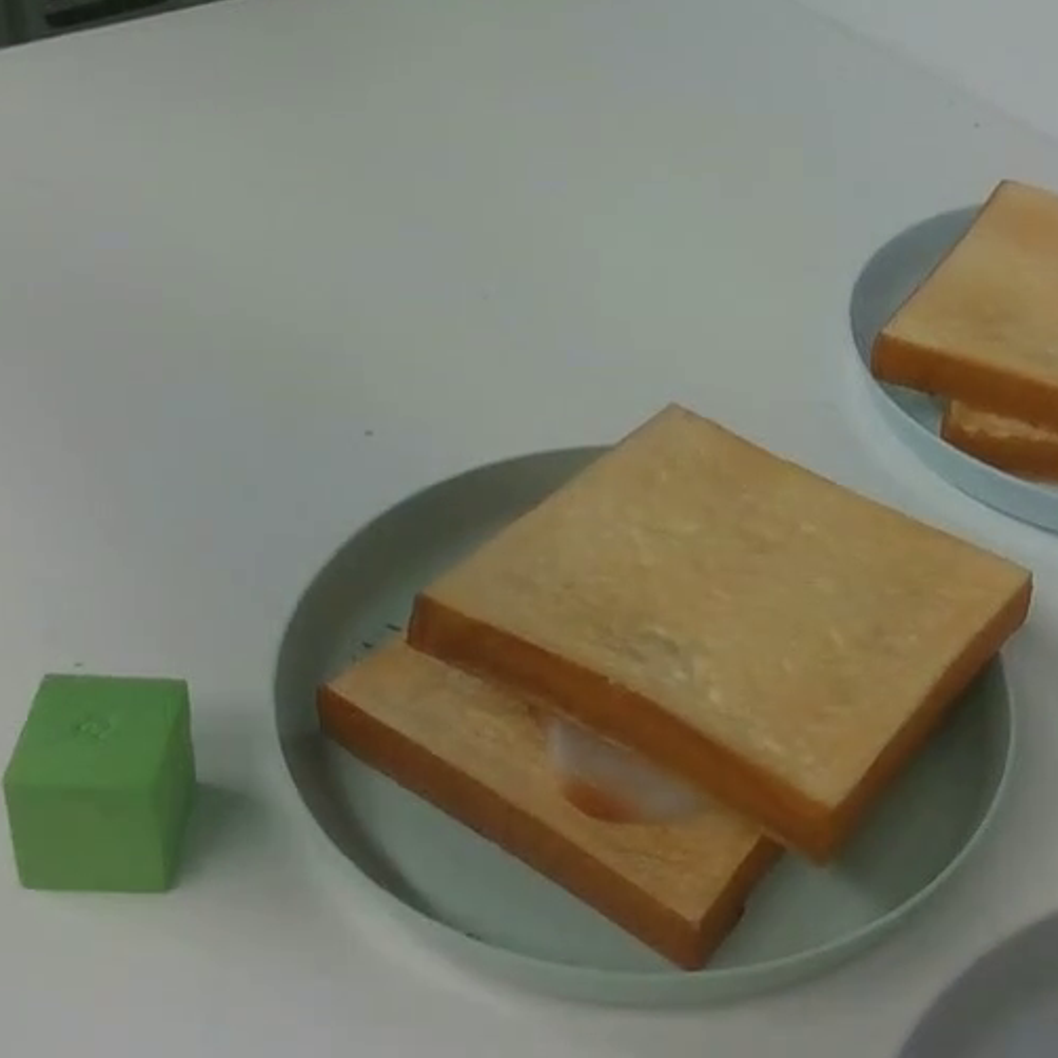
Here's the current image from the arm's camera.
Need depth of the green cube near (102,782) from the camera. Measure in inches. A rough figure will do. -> 17 inches
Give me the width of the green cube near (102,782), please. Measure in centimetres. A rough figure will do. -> 4 centimetres
